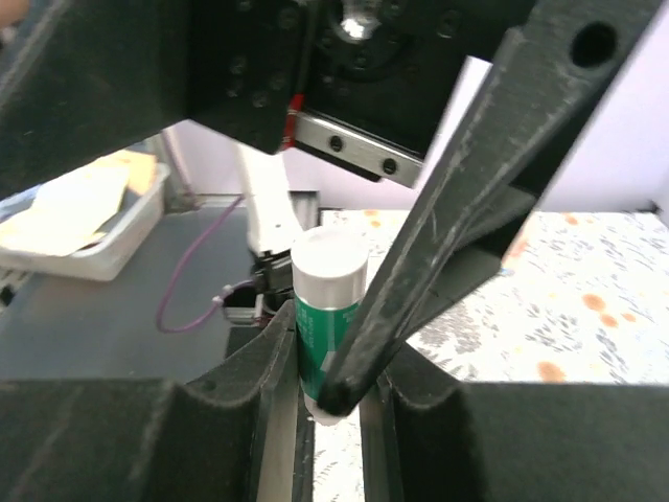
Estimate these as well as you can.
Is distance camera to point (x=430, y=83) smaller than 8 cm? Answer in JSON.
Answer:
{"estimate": false}
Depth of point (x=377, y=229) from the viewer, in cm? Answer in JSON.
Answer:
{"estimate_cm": 81.5}
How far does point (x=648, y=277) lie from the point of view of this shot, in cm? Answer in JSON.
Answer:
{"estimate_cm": 72.6}
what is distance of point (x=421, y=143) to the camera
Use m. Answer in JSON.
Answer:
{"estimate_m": 0.140}
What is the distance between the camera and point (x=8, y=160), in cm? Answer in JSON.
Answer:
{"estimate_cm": 9.5}
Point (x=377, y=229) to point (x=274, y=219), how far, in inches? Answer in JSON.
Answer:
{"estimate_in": 12.9}
